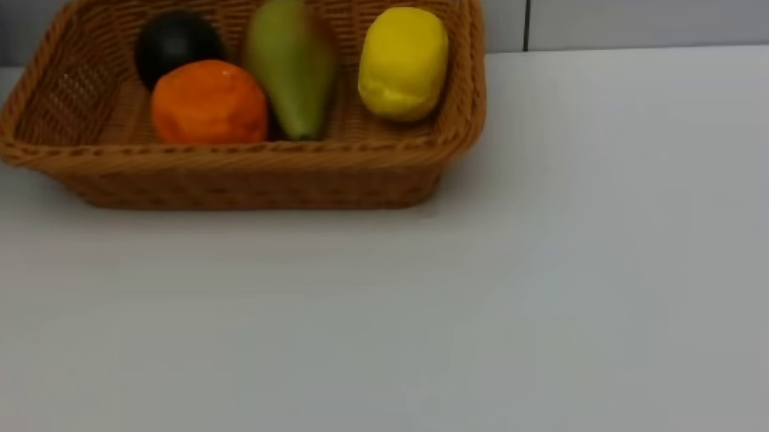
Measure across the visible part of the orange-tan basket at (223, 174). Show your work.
Physical size ≈ 29.4 cm
Opposite edges: (5, 105), (486, 92)
Size in pixels = √((486 − 5)² + (105 − 92)²) = 481 px
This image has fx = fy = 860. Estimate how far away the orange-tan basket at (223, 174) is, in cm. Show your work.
Depth = focal length × physical size ÷ size in pixels = 860 × 29.4 ÷ 481 = 52.6 cm
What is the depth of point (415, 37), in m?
0.562
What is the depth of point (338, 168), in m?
0.493
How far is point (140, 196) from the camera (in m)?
0.543
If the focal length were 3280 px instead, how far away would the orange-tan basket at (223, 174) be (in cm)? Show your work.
Depth = focal length × physical size ÷ size in pixels = 3280 × 29.4 ÷ 481 = 200.5 cm
